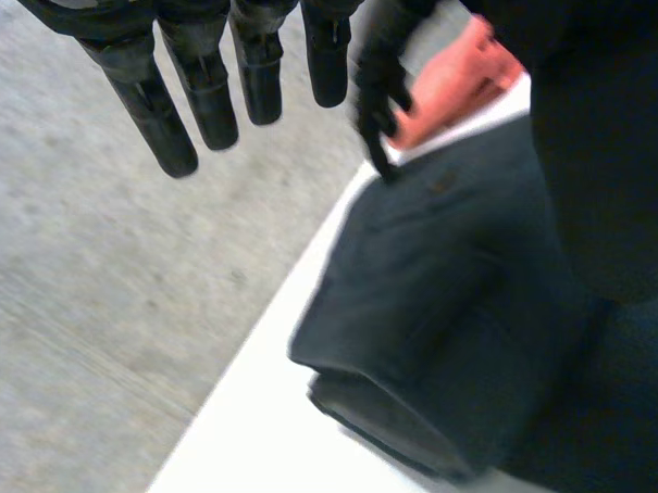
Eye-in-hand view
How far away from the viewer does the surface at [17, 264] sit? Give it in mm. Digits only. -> 563
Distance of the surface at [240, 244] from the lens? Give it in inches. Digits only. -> 28.4
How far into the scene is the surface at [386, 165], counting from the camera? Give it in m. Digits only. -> 0.284
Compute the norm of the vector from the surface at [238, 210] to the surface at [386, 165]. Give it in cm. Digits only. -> 49.0
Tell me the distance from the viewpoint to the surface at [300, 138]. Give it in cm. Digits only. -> 83.5
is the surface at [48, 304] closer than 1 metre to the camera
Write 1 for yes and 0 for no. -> 1
